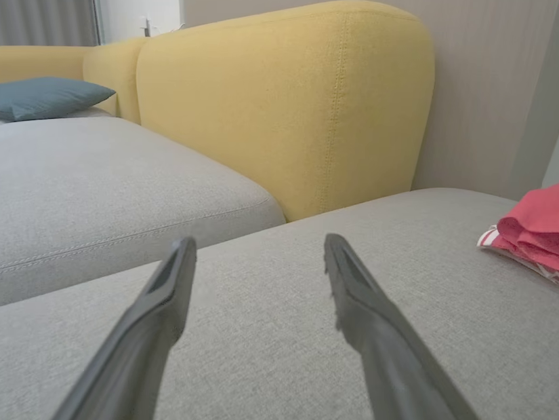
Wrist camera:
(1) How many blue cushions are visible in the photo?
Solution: There is one blue cushion visible.
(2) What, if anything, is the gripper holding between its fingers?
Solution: Nothing
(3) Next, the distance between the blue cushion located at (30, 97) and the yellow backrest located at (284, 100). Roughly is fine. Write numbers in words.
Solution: forty-seven inches
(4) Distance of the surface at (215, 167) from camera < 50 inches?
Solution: yes
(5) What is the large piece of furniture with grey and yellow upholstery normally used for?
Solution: Sitting or lounging
